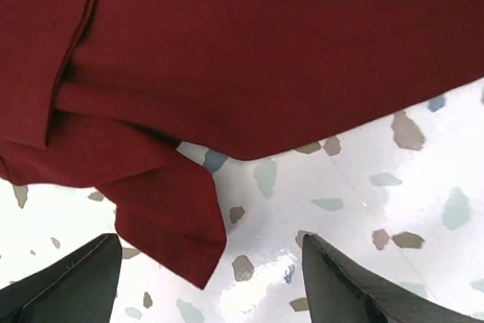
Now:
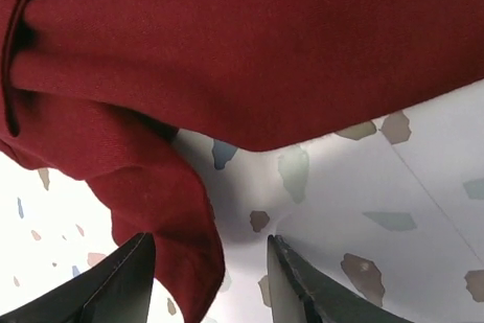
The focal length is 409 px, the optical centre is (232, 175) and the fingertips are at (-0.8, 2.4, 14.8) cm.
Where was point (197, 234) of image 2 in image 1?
[203, 223]
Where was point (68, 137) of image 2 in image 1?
[89, 150]
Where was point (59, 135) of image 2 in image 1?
[79, 149]
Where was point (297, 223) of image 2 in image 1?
[267, 212]
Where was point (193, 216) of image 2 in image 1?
[201, 209]
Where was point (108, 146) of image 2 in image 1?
[129, 156]
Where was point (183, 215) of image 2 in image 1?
[191, 209]
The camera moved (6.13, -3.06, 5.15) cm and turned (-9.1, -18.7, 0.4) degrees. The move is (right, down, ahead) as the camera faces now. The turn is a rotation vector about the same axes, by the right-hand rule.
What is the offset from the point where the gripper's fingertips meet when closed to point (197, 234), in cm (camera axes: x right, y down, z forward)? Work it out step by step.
Match in image 1: (203, 223)
Lens distortion: small
With the camera's turn undone = (203, 223) rotated by (9.1, 18.7, -0.4) degrees = (339, 157)
Disparity in x = 339 - 197 = 142 px
Pixels from centre = 339 - 232 = 107 px
Depth = (focal length × move right - pixels from centre × move ahead) / disparity = (409 × 6.13 - 107 × 5.15) / 142 = (2507.17 - 551.05) / 142 = 1956.12 / 142 = 13.8 cm
Right of the camera = (x - centre x) × depth / focal length = (197 - 232) × 13.8 / 409 = -1.2 cm
Down from the camera = (y - centre y) × depth / focal length = (234 - 175) × 13.8 / 409 = 2.0 cm
Offset = (right, down, depth) - fingertips = (-1.2, 2.0, 13.8) - (-0.8, 2.4, 14.8) = (-0.4, -0.4, -1.0) cm
Between the fingers? maybe
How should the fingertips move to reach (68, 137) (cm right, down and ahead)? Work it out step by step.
Match in image 1: (89, 150)
Lens distortion: small
With the camera's turn undone = (89, 150) rotated by (9.1, 18.7, -0.4) degrees = (226, 87)
Disparity in x = 226 - 68 = 158 px
Pixels from centre = 226 - 232 = -6 px
Depth = (focal length × move right - pixels from centre × move ahead) / disparity = (409 × 6.13 - (-6) × 5.15) / 158 = (2507.17 - (-30.9)) / 158 = 2538.07 / 158 = 16.1 cm
Right of the camera = (x - centre x) × depth / focal length = (68 - 232) × 16.1 / 409 = -6.5 cm
Down from the camera = (y - centre y) × depth / focal length = (137 - 175) × 16.1 / 409 = -1.5 cm
Offset = (right, down, depth) - fingertips = (-6.5, -1.5, 16.1) - (-0.8, 2.4, 14.8) = (-5.7, -3.9, 1.3) cm
Between the fingers? no
